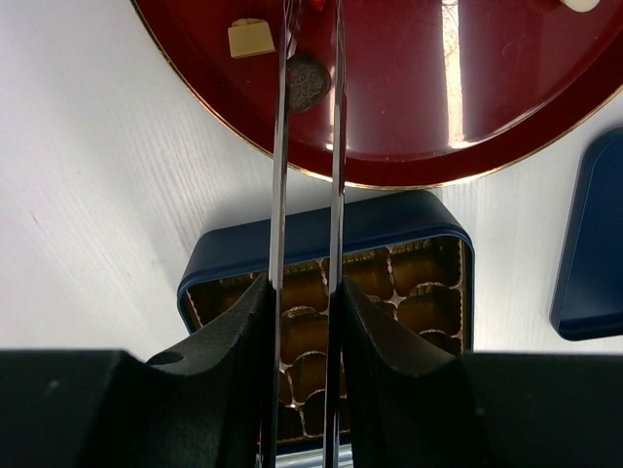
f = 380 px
**How much distance separates the camera from the surface at (169, 126)? In millimetres, please. Format: JSON**
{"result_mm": 236}

**The dark round chocolate at (307, 82) — depth? In millimetres, please. Format: JSON**
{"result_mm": 211}

**distance from camera to the surface at (209, 207)? In millimetres, please. Format: JSON**
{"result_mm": 264}

**Would the surface at (370, 443) be more than 29 mm from the camera in this shot? Format: JSON**
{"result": true}

**I need the actual distance from the surface at (209, 207) to the dark round chocolate at (307, 82), not the on-screen one. In millimetres, please. Format: JSON**
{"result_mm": 108}

